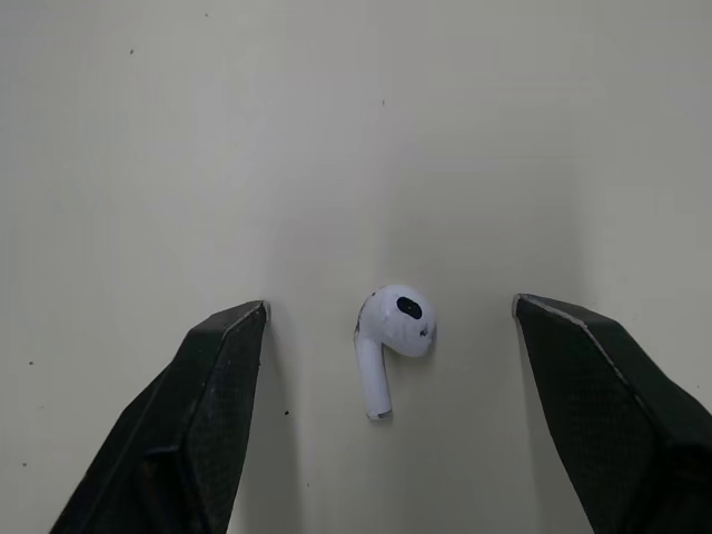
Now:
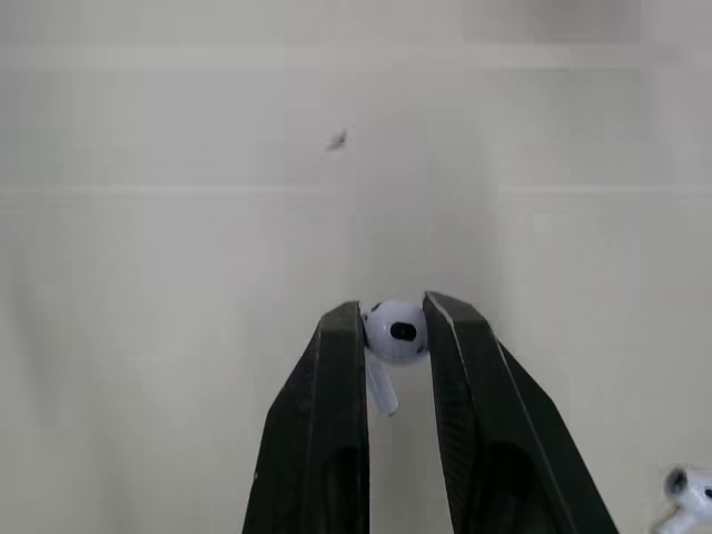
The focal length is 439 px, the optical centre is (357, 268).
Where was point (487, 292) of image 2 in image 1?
[608, 246]
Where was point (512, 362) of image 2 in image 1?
on the gripper
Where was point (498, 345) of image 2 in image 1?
on the gripper
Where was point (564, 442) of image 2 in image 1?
on the gripper
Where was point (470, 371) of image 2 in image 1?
on the gripper
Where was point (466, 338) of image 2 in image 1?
on the gripper
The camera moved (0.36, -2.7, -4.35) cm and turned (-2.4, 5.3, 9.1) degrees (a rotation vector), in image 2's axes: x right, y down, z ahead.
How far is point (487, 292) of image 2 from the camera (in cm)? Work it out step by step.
Match in image 1: (608, 246)
Lens distortion: small
Corrected for the turn = (608, 246) rotated by (2.4, -5.3, -9.1) degrees = (550, 194)
Shift in y = 194 - 292 = -98 px
Pixels from centre = 194 - 268 = -74 px
Depth = (focal length * move down - pixels from centre * move ahead) / shift = (439 * (-2.7) - (-74) * (-4.35)) / (-98) = (-1185.3 - 321.9) / (-98) = -1507.2 / (-98) = 15.4 cm
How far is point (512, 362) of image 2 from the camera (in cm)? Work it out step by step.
Match in image 1: it moves with the camera, so can't triangulate
Estimated depth ≈ 7.2 cm
